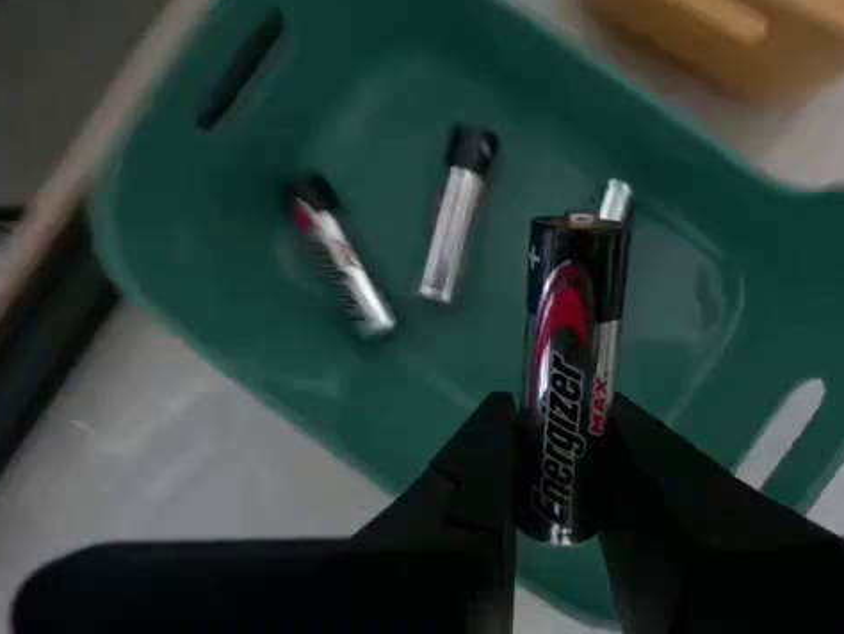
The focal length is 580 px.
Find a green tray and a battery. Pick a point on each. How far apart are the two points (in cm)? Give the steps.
Green tray: pixel (324, 82), depth ≈ 15.6 cm
Battery: pixel (577, 243), depth ≈ 7.7 cm
Gap in the image plane ≈ 7.9 cm
Depth gap = 15.6 − 7.7 = 7.9 cm
Distance = √(gap in the image plane² + depth gap²) = √(7.9² + 7.9²) = 11.2 cm
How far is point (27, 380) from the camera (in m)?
0.17
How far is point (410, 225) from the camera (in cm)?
16.5
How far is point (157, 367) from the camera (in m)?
0.17
